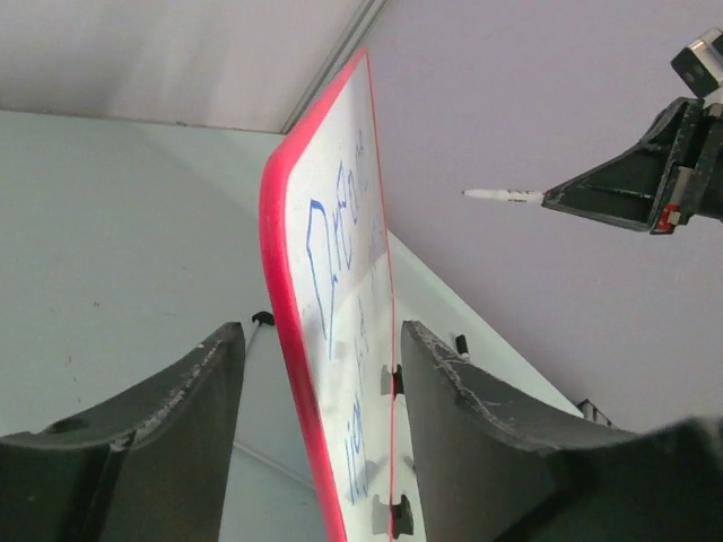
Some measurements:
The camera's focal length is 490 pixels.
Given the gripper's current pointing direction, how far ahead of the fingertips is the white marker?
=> 24.8 centimetres.
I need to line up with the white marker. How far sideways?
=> 17.6 centimetres right.
